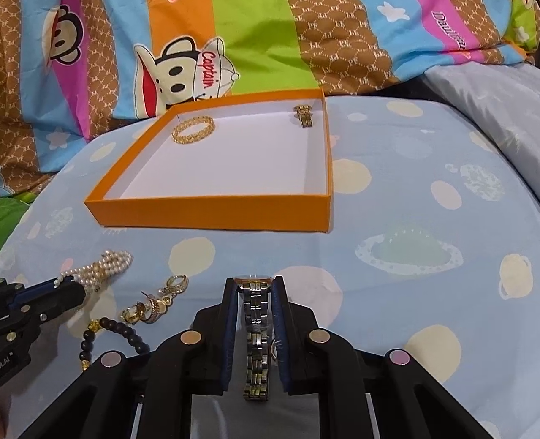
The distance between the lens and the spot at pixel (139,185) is 25.4 centimetres.
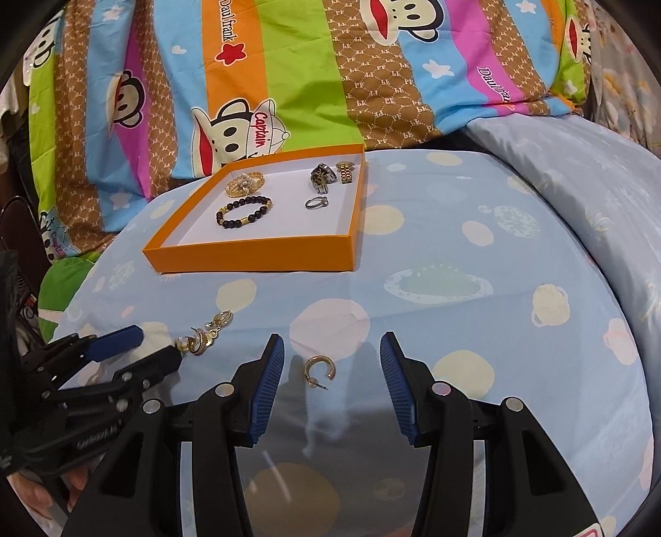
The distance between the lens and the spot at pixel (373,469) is 9.6 centimetres.
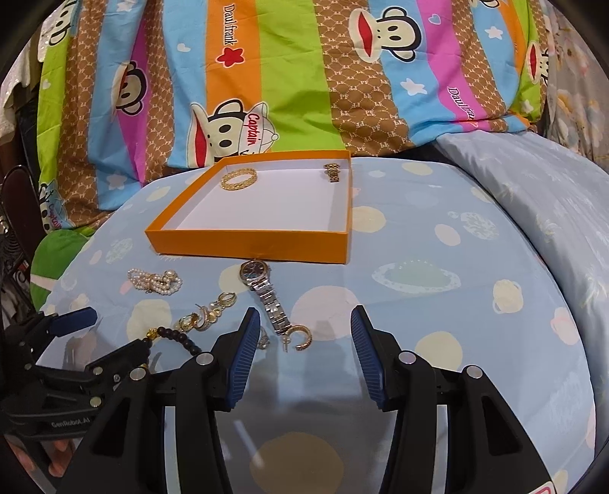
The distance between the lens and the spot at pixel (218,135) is 44.0 centimetres.
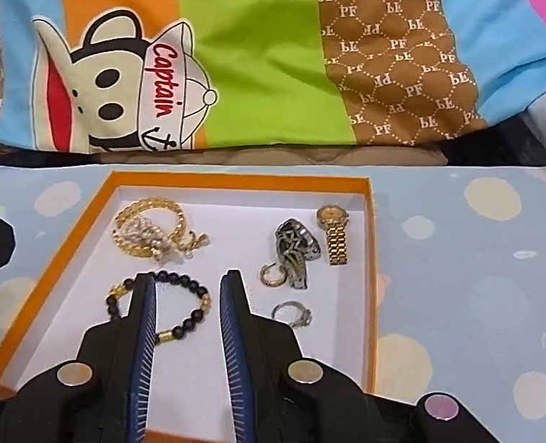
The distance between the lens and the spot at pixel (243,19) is 43.4 centimetres.
